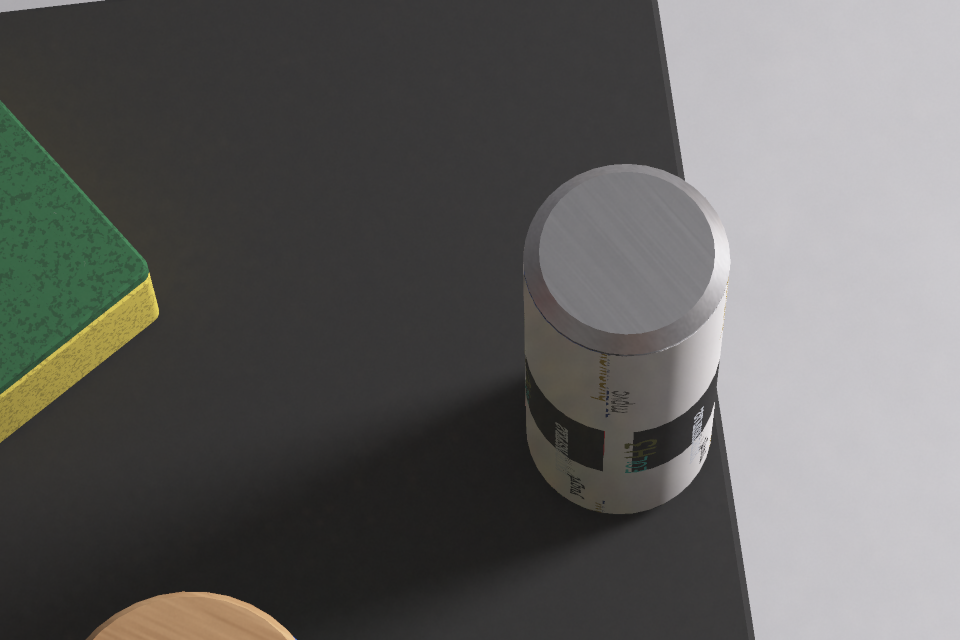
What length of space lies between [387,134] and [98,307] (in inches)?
4.40

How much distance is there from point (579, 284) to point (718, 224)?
1.57 inches

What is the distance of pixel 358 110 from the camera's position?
1142 millimetres

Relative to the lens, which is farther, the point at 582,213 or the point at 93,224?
the point at 93,224

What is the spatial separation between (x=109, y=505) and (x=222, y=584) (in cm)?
4.1

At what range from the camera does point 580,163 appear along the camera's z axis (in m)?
1.135

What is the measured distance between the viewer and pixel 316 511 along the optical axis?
1096 millimetres

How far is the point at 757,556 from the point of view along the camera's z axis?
1.900 m

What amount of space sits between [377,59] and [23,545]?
7.17 inches

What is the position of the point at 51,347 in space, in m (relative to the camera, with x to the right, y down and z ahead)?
(-0.120, 0.008, 1.077)

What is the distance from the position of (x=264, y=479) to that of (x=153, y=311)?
59mm

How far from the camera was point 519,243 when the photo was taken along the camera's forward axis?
1.125 metres

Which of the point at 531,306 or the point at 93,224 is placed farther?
the point at 93,224

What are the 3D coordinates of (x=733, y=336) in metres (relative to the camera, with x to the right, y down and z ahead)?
(0.128, 0.008, 1.943)

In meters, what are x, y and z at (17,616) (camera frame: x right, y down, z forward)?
(-0.131, 0.084, 1.086)

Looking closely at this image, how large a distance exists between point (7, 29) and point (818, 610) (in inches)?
32.66

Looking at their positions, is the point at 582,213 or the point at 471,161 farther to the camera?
the point at 471,161

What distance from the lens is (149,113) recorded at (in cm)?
114.3

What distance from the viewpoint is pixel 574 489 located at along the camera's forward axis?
1.079 meters

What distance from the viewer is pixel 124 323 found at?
3.614ft

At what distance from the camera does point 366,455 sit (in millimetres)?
1102
